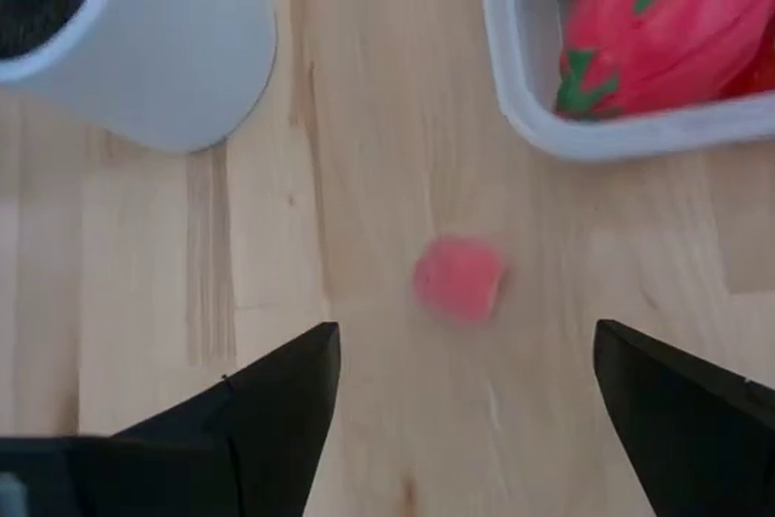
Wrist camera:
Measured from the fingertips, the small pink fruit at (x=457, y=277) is 42 mm away.
